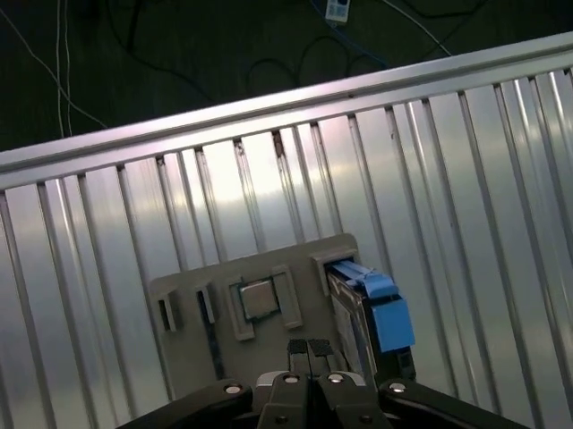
Out of the chip at (260, 299) and the point at (347, 23), closest to the camera is the chip at (260, 299).
As the crow flies, the point at (471, 346) to the chip at (260, 299) is 22.3 centimeters.
Of the point at (386, 358) and the point at (323, 47), the camera is closer to the point at (386, 358).
From the viewpoint of this photo, the point at (471, 346) is 36.3 centimeters away.
